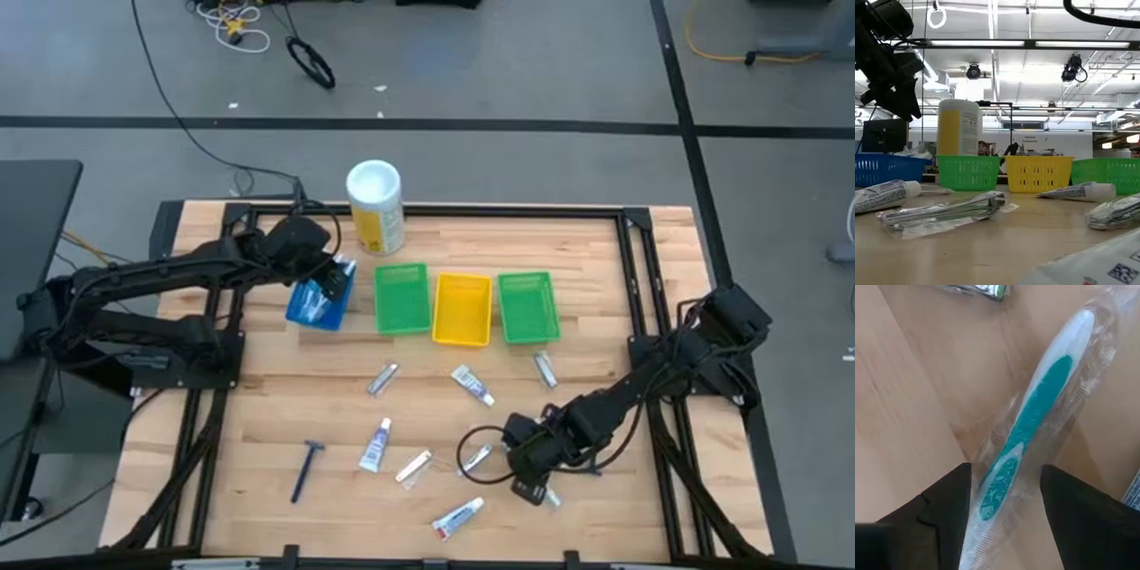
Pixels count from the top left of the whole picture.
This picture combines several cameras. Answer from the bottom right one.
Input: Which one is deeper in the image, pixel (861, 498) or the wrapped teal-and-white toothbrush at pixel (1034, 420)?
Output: pixel (861, 498)
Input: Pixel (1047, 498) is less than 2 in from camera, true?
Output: no
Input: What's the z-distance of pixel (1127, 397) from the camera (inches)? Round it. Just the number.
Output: 3
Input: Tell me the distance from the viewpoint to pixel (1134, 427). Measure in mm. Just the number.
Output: 90
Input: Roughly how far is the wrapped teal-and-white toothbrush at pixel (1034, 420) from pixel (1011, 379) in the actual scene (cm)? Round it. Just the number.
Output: 2
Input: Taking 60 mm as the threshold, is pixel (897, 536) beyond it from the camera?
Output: no
